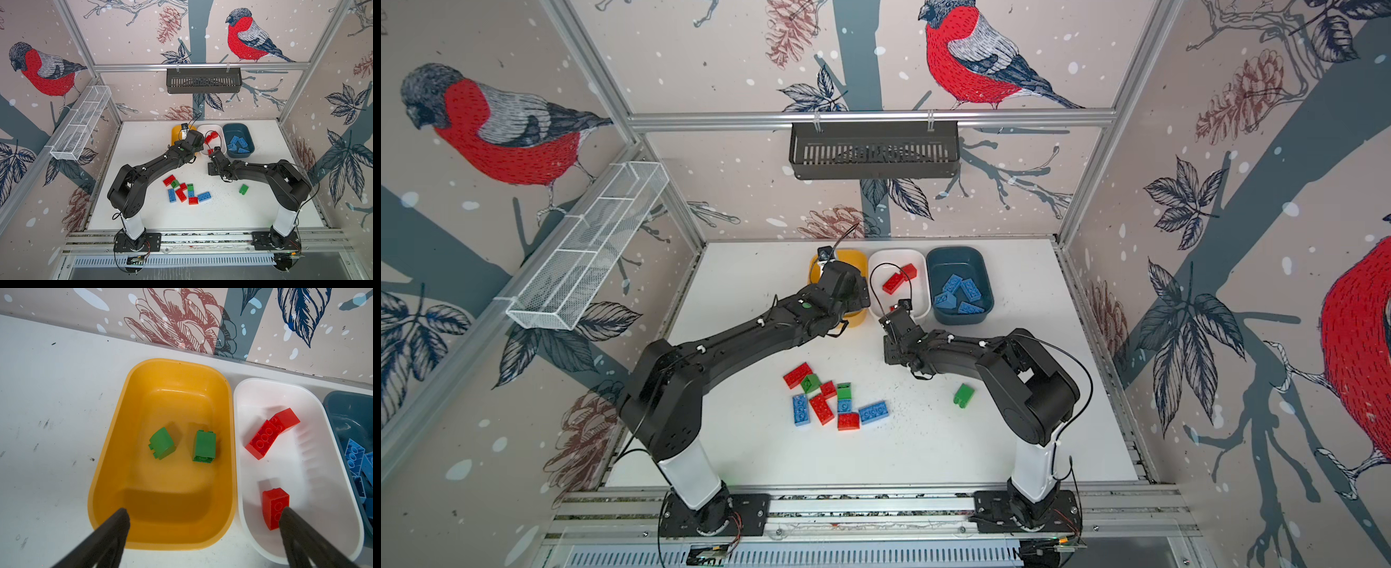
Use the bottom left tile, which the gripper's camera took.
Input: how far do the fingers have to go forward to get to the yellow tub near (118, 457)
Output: 0.11 meters
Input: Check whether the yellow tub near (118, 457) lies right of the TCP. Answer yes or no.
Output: no
